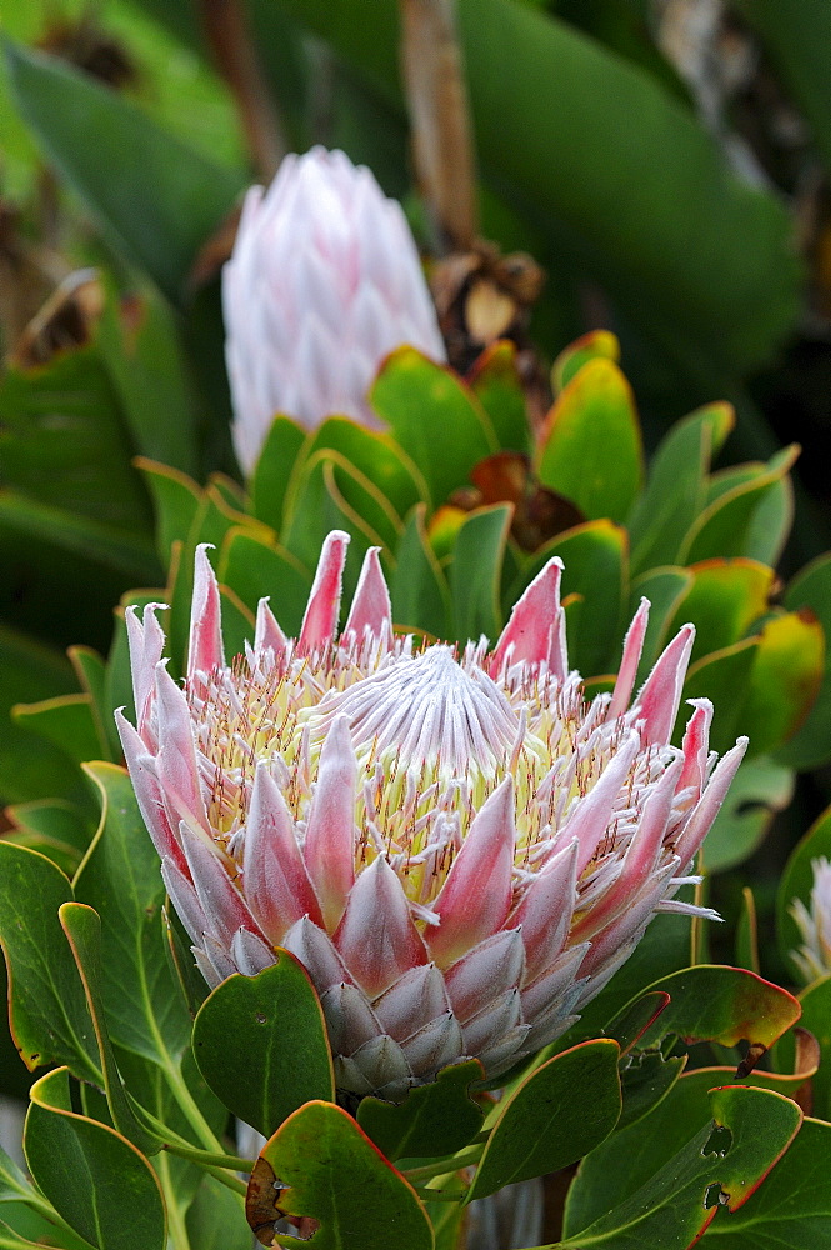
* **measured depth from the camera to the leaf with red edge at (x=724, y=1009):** 48.8cm
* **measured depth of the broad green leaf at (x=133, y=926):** 52.7cm
